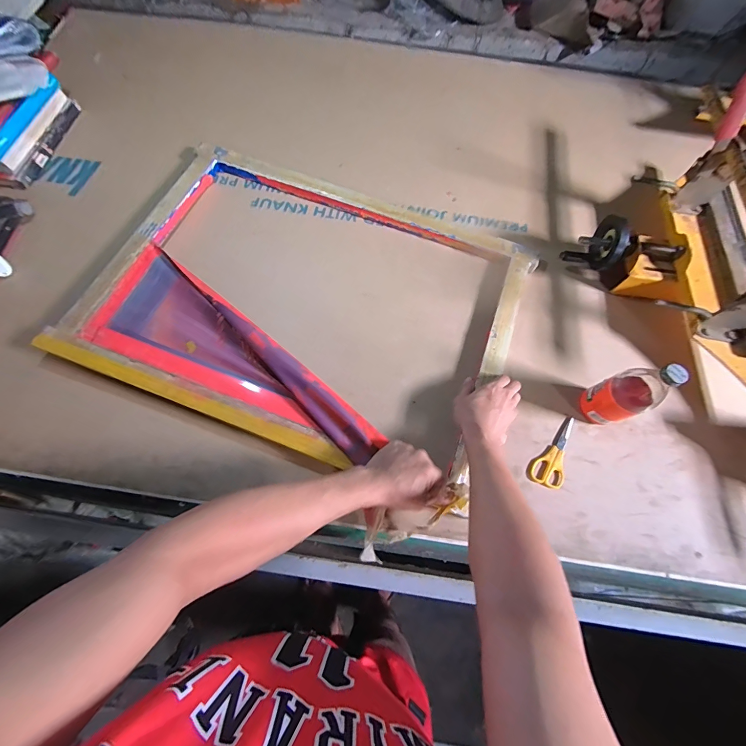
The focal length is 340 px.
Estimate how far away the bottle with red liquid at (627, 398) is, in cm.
51.2
